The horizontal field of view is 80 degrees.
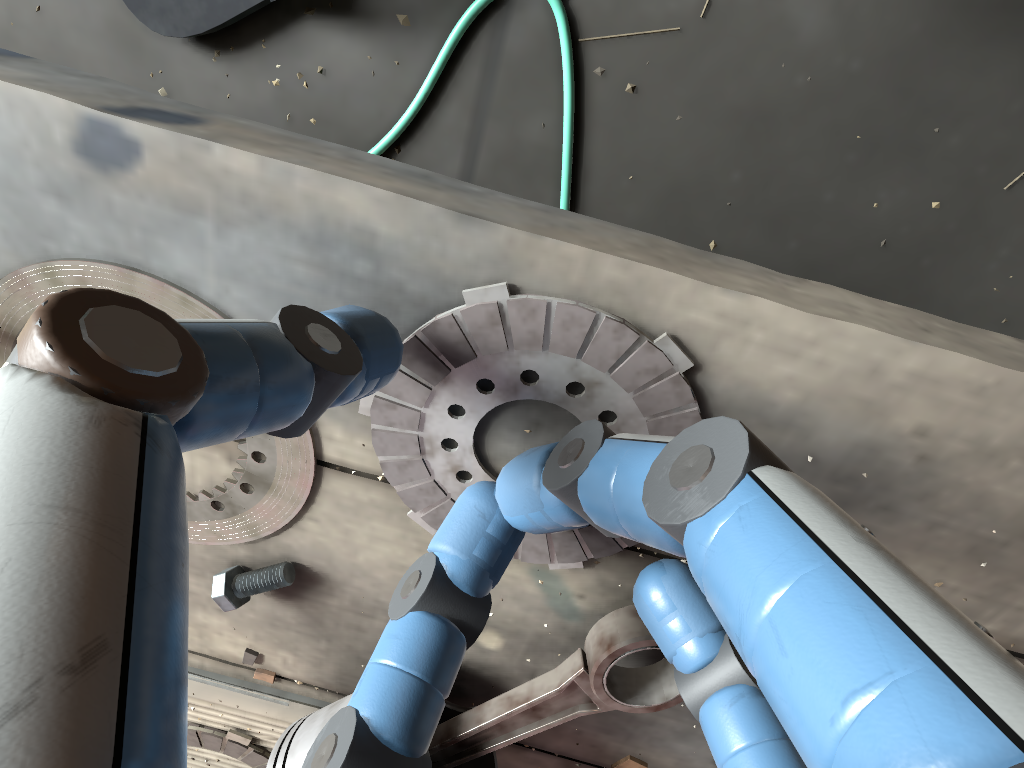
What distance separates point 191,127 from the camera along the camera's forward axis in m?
0.15

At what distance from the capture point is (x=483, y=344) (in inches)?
6.33

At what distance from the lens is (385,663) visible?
0.467 ft

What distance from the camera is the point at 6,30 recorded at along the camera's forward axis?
1.207 feet

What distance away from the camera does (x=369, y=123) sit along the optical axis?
370 millimetres

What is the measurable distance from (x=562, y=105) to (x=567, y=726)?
322 mm

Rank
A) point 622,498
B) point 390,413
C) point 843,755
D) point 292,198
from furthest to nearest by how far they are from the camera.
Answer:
point 390,413, point 292,198, point 622,498, point 843,755

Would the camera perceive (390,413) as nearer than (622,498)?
No

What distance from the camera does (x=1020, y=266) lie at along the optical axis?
14.39 inches

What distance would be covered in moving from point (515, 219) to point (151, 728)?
0.13 meters

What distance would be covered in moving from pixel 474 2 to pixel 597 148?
0.335 ft

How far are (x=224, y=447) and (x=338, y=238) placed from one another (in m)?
0.09

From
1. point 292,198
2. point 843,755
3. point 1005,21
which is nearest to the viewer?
point 843,755

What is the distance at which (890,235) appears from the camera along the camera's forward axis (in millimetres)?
366

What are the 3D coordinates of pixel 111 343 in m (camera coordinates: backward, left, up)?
(-0.078, 0.052, 0.005)

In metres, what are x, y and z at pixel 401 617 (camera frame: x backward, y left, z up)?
(-0.151, 0.027, -0.058)

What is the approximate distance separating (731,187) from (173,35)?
13.13 inches

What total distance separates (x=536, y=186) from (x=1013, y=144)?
0.26 meters

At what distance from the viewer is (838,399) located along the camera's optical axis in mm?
160

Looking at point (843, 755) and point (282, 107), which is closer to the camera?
point (843, 755)

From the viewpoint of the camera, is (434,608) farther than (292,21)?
No

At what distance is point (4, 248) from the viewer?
16.8 centimetres

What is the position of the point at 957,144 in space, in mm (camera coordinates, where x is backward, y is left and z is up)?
(-335, -246, 132)
